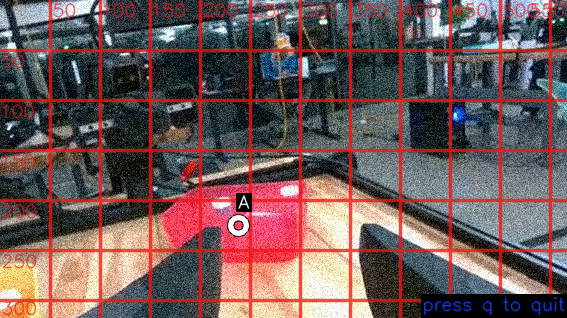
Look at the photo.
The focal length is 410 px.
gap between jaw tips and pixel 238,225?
About 39.8 cm.

